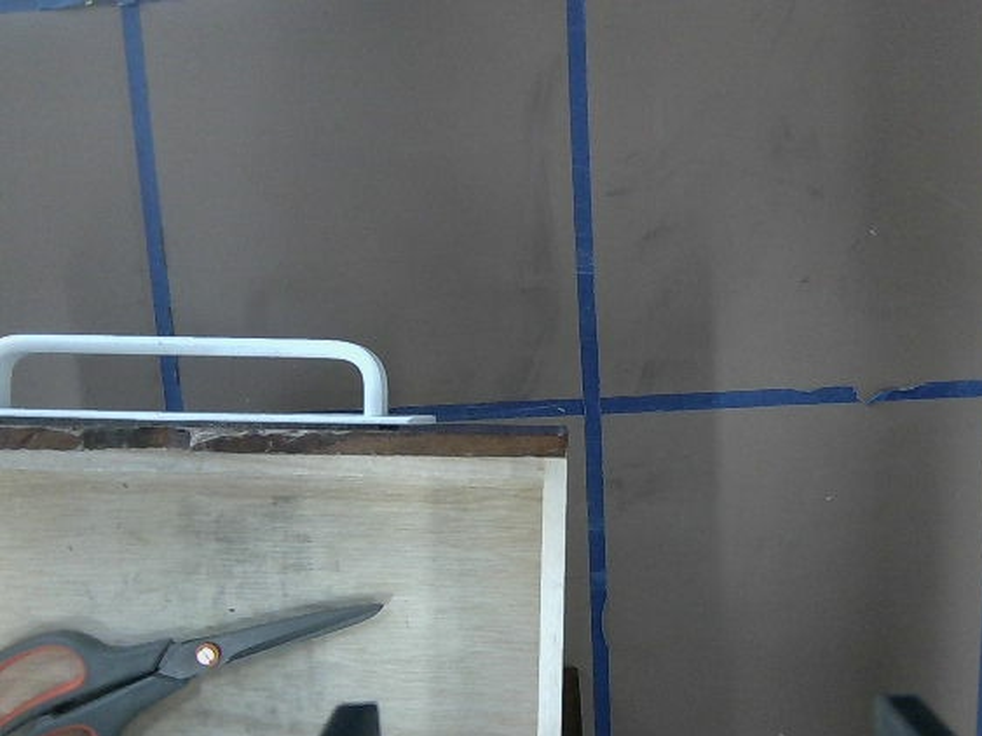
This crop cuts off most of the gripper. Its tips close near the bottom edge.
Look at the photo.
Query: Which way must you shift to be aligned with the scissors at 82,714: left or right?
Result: Left
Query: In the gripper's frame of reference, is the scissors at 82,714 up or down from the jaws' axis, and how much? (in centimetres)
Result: Down by 8.8 centimetres
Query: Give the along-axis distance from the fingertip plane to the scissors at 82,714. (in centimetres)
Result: ~18.5 centimetres
